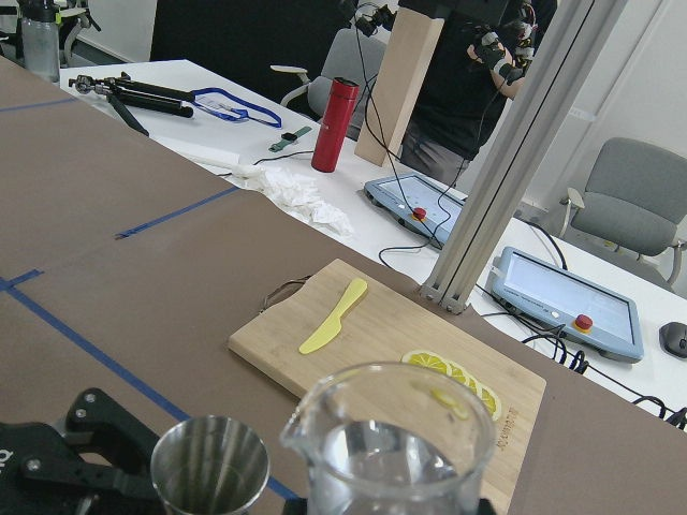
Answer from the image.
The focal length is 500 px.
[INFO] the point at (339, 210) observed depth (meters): 1.072
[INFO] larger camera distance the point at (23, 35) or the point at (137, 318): point at (23, 35)
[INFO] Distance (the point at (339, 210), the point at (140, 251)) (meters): 0.502
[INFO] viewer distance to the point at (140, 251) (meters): 0.651
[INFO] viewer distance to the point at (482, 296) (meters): 0.974
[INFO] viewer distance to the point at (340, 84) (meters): 1.137
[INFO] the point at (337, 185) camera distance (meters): 1.209
